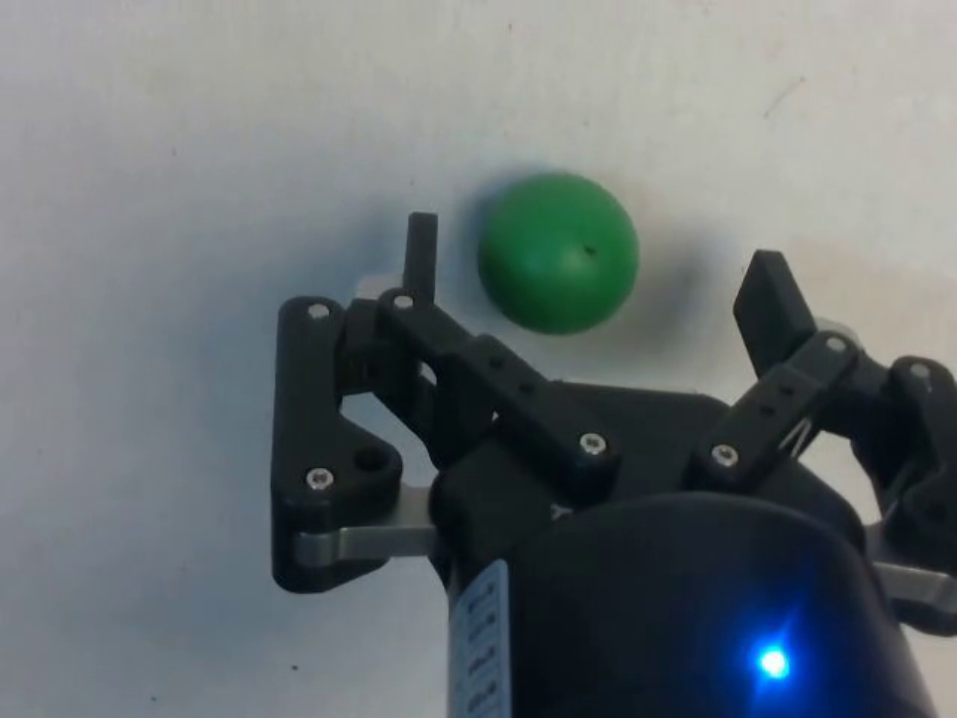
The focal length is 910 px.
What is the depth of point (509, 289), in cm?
23.6
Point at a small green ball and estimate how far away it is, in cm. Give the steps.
Position in the image: (559, 240)
Endpoints: (479, 253), (637, 253)
Apparent size = 637 - 479 = 158 px
Physical size: about 4.1 cm
Depth = focal length * physical size / apparent size = 910 * 4.1 / 158 = 23.6 cm
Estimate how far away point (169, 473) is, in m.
0.327
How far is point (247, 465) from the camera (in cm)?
32.5
